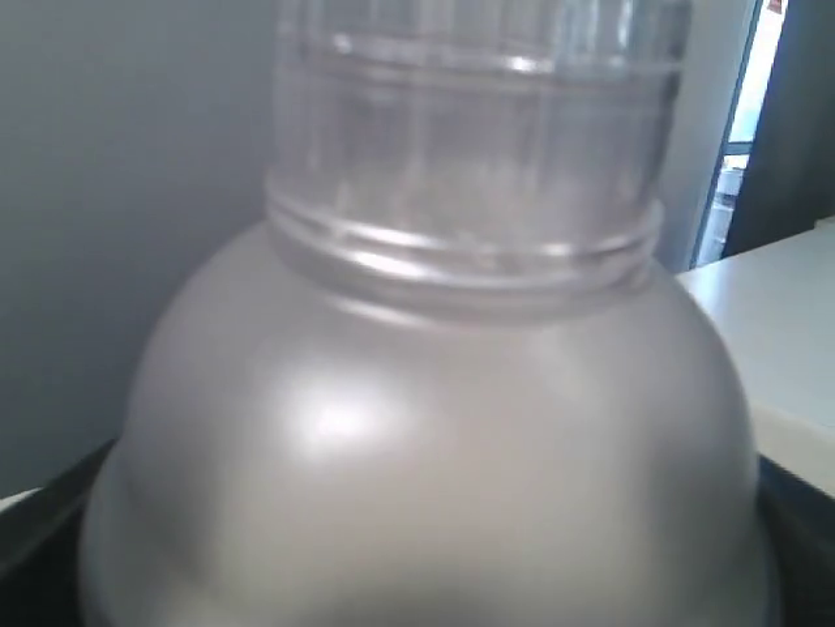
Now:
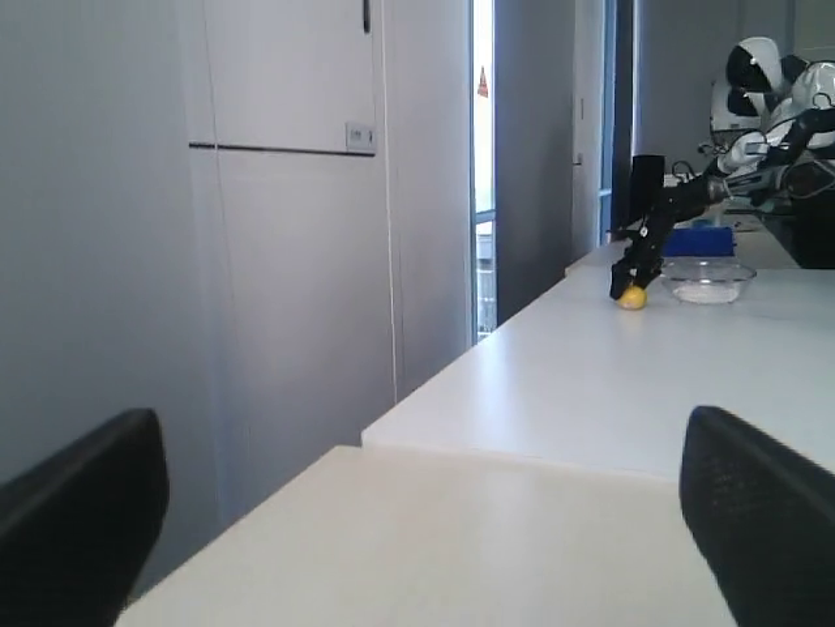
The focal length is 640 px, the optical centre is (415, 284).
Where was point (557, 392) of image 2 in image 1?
[753, 340]
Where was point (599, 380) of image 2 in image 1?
[805, 340]
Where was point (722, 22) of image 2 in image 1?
out of view
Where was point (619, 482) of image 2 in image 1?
[782, 430]
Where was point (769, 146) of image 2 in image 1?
out of view
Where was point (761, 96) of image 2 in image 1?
out of view
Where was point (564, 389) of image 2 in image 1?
[761, 339]
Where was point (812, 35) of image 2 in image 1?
out of view
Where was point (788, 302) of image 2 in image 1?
out of view
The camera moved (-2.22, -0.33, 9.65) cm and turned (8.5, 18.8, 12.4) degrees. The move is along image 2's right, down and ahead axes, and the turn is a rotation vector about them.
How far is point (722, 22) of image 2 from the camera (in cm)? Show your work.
Same point in image 1: out of view, so can't triangulate
Depth ≈ 385.6 cm
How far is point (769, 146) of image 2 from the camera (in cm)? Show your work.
Same point in image 1: out of view, so can't triangulate
Depth ≈ 126.5 cm
